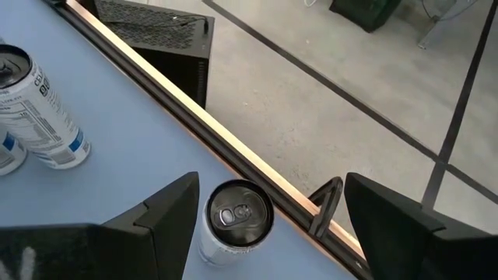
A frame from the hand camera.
Question: Suppose a laser rangefinder on the camera measures both. Which reflection returns sooner, the silver can at column 237, row 213 or the slim white can at column 12, row 151?
Answer: The silver can

Question: Which side of centre would the slim white can at column 12, row 151 appear on in a copy of this photo wrongly mirrored left-to-right once, right or left?
Answer: Right

Question: With y measured upward from the image's bottom edge, is the y of the slim white can at column 12, row 151 greater than the y of the silver can at column 237, row 213?
Answer: Yes

Question: Moving the slim white can at column 12, row 151 and the silver can at column 237, row 213 only sideways so that one eclipses the other as seen from the camera, which gets eclipsed, the silver can at column 237, row 213 or the slim white can at column 12, row 151?
Answer: The slim white can

Question: If the camera were centred on the silver can at column 237, row 213 and should pan to centre the slim white can at column 12, row 151, which pan direction would be an error, right or left?
Answer: Right

Question: If the robot must leave behind whichever item appears nearer the top of the photo, which of the silver can at column 237, row 213 or the slim white can at column 12, row 151 does it take?
Answer: The silver can

